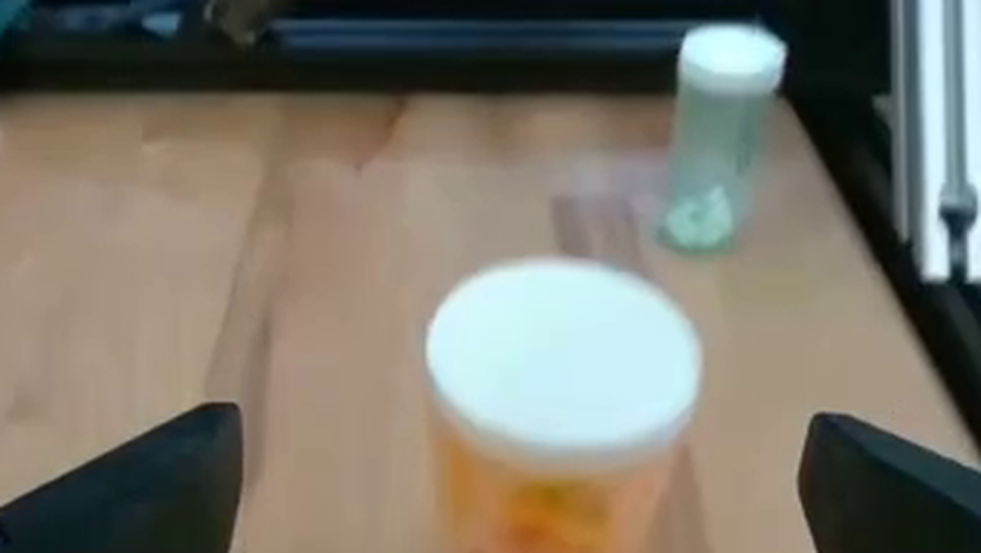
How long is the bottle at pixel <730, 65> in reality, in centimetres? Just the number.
6.5
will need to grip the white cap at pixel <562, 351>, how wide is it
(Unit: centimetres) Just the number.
4.4
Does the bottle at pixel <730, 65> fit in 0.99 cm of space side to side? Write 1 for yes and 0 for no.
0
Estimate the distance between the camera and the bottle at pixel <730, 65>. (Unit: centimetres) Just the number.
24.1
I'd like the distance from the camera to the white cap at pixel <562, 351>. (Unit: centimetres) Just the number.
15.5
